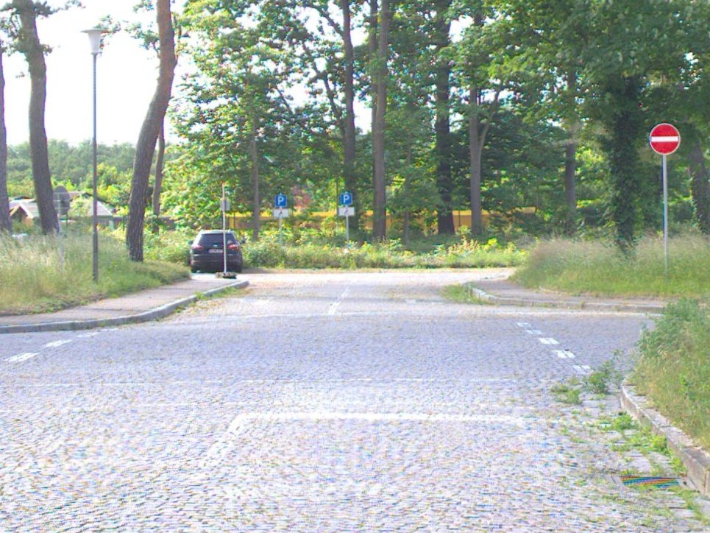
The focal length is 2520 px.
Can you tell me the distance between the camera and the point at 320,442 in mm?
17327

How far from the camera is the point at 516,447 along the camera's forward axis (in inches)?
682

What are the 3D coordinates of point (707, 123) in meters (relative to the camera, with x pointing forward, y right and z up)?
(54.15, 7.59, 3.06)

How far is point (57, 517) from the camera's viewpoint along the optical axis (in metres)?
13.0

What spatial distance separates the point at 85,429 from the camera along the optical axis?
1901cm

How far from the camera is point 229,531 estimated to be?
12.4 meters

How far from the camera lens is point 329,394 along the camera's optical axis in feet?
72.3

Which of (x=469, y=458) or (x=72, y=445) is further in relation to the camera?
(x=72, y=445)

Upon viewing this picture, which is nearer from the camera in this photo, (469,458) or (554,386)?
(469,458)

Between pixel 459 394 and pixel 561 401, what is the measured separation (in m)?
0.91

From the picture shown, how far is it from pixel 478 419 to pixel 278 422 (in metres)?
1.62

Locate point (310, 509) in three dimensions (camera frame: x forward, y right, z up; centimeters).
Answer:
(1329, -23, -127)

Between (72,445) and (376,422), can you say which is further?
(376,422)

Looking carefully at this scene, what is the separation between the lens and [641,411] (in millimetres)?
20832

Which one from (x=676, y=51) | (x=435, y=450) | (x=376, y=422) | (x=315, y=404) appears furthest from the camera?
(x=676, y=51)

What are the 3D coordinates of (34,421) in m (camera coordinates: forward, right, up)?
(19.93, -2.52, -1.21)

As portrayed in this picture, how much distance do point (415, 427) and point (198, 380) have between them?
18.7ft

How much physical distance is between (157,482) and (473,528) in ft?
8.60

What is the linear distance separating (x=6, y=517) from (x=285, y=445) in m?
4.26

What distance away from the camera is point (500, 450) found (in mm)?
17035

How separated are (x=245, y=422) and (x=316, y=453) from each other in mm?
2745

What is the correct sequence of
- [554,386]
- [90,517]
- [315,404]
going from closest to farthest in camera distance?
[90,517] → [315,404] → [554,386]

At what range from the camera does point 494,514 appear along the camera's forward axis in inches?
527
